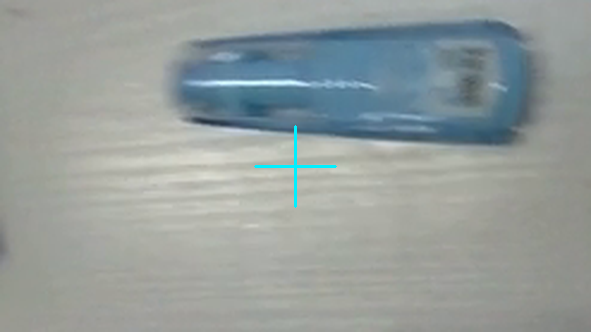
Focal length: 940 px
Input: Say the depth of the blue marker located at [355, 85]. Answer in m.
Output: 0.216 m
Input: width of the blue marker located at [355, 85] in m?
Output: 0.025 m
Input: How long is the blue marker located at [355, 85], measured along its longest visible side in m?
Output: 0.088 m
